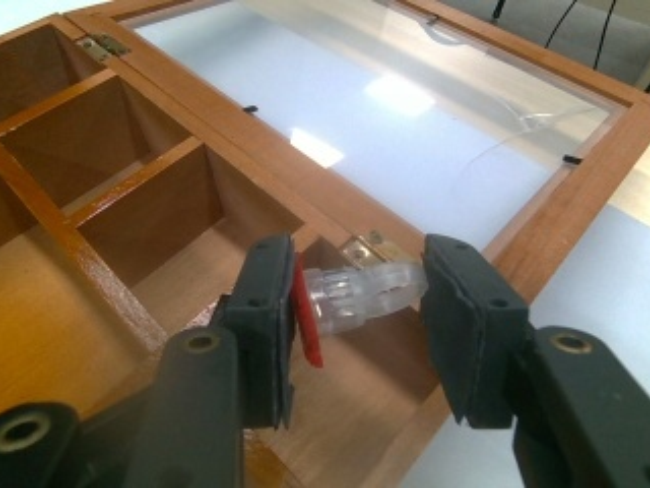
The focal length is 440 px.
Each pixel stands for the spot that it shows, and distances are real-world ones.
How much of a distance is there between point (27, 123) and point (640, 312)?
0.267 m

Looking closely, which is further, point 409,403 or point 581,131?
point 581,131

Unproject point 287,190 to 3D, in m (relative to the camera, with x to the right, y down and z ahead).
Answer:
(-0.014, -0.019, 0.159)

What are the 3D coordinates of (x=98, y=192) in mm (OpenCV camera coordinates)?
(-114, -26, 220)

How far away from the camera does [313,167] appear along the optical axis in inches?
6.65

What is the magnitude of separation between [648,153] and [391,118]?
171 mm

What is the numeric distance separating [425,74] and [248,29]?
10.7cm

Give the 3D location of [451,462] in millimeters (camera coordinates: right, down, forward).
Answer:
(44, 77, 155)

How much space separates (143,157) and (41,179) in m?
0.050

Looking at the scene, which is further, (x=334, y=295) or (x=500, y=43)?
(x=500, y=43)

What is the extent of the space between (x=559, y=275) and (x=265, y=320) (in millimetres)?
173

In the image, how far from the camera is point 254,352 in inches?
2.72

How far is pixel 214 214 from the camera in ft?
0.664

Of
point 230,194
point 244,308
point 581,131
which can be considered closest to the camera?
point 244,308

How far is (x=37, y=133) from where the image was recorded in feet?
0.603

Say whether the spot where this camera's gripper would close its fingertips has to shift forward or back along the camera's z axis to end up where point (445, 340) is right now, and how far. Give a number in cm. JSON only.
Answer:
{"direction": "back", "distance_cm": 2.7}

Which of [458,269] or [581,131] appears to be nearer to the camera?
[458,269]

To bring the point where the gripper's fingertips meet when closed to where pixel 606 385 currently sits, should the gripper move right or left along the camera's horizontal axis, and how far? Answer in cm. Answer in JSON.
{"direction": "right", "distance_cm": 2.9}

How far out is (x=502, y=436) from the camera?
0.160m

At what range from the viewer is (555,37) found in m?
1.450

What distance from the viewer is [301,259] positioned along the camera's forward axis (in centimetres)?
14.5

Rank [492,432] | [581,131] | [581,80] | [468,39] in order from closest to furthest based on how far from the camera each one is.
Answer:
1. [492,432]
2. [581,131]
3. [581,80]
4. [468,39]

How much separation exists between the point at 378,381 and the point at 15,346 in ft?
0.478

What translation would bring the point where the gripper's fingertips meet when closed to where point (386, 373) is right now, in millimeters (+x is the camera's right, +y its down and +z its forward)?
(16, 43, 56)

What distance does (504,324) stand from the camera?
70 mm

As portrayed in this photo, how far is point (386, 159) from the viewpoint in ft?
0.662

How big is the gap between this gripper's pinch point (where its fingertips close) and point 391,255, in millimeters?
35
